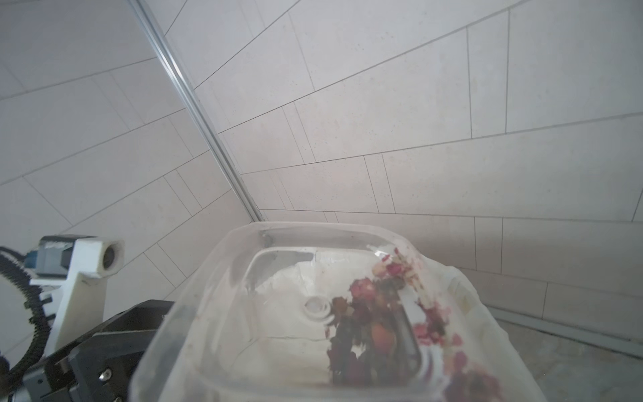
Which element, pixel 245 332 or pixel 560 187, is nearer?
pixel 245 332

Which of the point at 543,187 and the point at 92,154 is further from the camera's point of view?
the point at 92,154

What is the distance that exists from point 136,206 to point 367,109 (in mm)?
588

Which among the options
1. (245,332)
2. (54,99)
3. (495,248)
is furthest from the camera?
(54,99)

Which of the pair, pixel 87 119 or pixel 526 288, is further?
pixel 87 119

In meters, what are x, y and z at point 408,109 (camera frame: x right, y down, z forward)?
(0.148, -0.148, 0.344)

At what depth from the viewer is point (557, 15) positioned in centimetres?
22.6

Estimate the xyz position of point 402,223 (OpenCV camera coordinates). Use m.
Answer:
(0.190, 0.021, 0.475)

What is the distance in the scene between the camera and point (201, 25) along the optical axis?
0.472 metres

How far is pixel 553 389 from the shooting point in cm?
33.1

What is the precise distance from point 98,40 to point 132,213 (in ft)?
1.207

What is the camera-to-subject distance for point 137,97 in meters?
0.555

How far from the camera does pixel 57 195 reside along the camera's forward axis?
1.563ft

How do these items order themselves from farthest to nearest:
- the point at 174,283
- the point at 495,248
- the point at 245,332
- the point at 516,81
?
1. the point at 174,283
2. the point at 495,248
3. the point at 516,81
4. the point at 245,332

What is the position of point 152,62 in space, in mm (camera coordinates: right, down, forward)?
(-402, -356, 569)

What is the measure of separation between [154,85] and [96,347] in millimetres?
620

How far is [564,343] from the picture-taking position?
366 mm

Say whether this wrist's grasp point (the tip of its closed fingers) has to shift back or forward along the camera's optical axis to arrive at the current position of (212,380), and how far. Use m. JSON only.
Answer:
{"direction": "back", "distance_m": 0.029}

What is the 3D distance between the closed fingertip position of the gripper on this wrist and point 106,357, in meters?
0.179

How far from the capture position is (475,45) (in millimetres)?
267

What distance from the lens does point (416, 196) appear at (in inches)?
16.60

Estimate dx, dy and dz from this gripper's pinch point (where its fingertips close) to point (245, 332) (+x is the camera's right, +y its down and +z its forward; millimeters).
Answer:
(-50, 32, 73)

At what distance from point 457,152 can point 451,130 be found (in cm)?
3.3

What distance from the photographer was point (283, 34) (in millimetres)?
384

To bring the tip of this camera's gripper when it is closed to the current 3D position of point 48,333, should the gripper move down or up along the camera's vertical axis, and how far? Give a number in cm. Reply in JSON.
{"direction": "down", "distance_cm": 3.7}

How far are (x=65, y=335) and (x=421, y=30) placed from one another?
0.468 meters

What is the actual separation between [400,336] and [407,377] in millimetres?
83
